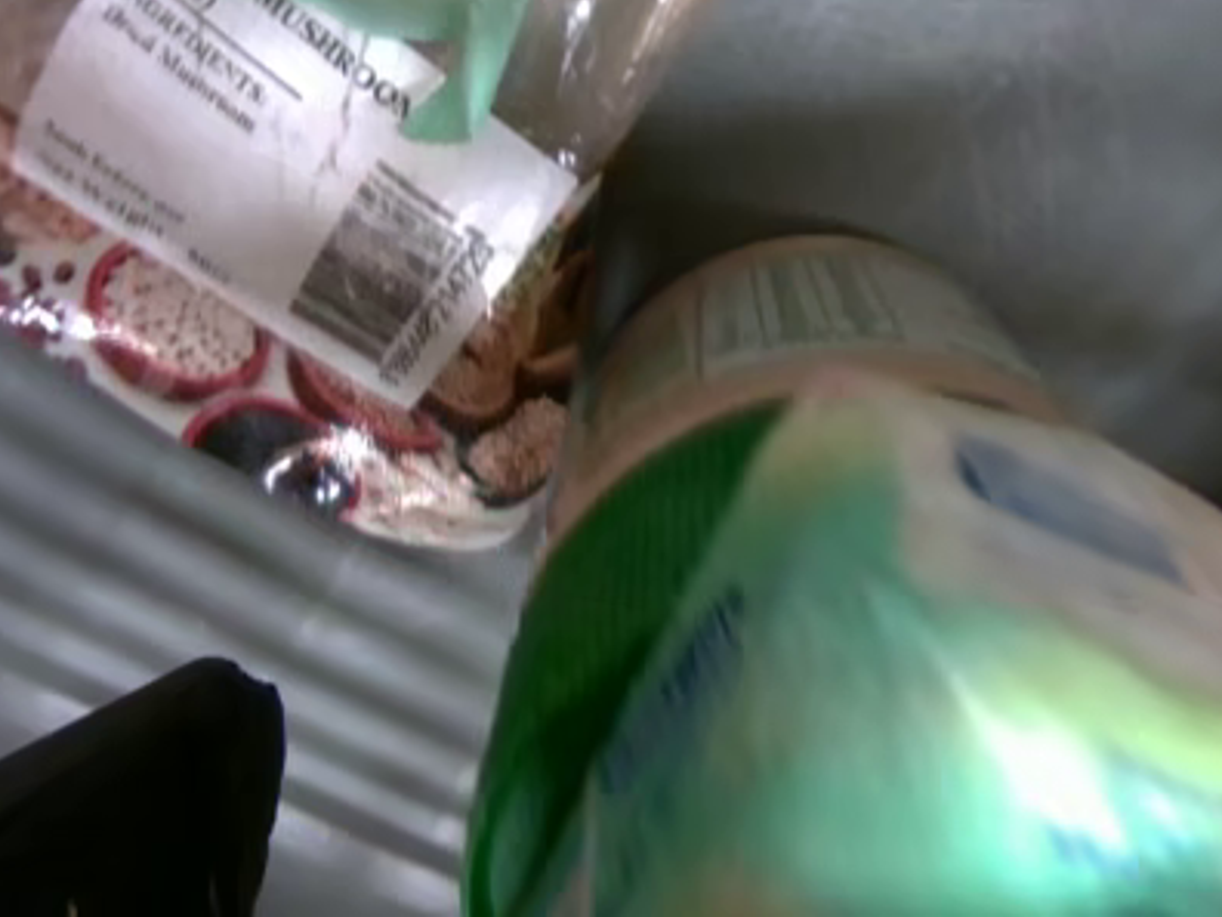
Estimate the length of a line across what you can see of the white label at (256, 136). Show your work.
Real span ≈ 4.9 cm
Edge pixels: (69, 19), (499, 287)
Span in the image = sqrt((499 - 69)^2 + (287 - 19)^2) = 507 px
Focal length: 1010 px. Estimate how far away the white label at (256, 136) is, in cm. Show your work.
Depth = focal length * real span / span in the image = 1010 * 4.9 / 507 = 9.8 cm
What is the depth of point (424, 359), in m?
0.113
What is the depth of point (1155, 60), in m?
0.136
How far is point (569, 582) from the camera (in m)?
0.078
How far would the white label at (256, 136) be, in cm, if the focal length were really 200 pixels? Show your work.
Depth = focal length * real span / span in the image = 200 * 4.9 / 507 = 1.9 cm
